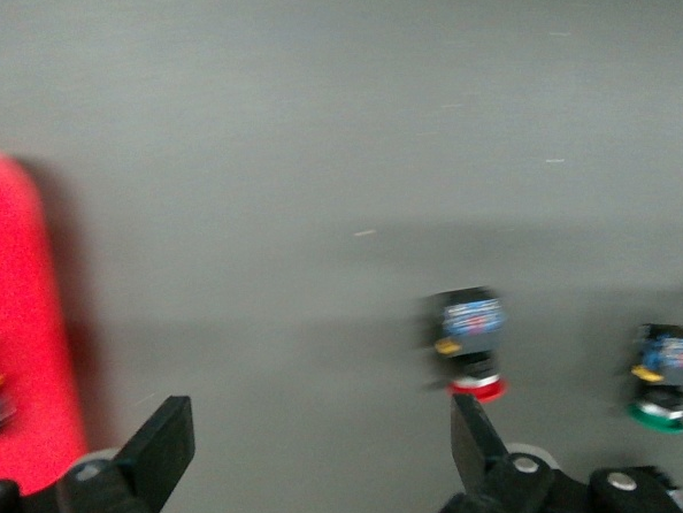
Prompt: Work out how far the point at 183,377 is from the camera's viewpoint. In millimeters, please. Roughly is fine.
Response: 332 millimetres

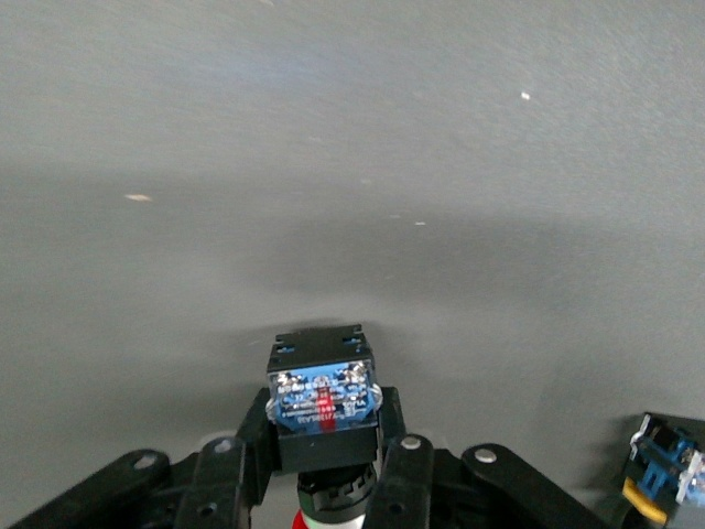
Prompt: Work out how far the point at 355,53 is from the camera's viewpoint. In millimeters, please. Roughly is fine.
Response: 141 millimetres

